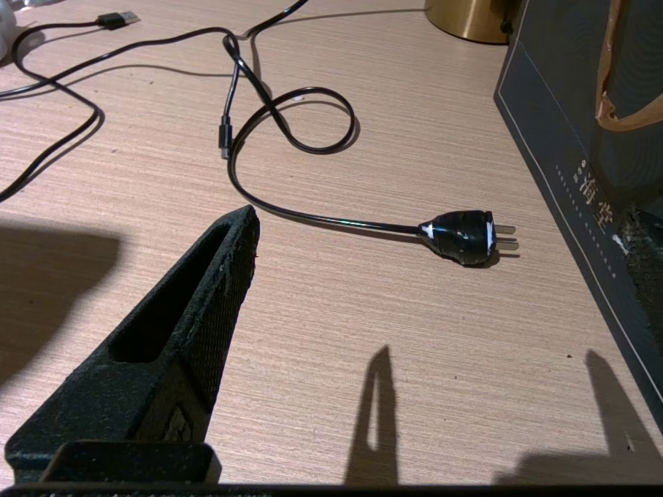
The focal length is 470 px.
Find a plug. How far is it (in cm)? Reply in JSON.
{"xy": [460, 233], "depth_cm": 27.9}
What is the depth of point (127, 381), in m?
0.07
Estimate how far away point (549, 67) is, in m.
0.31
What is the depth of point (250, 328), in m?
0.24
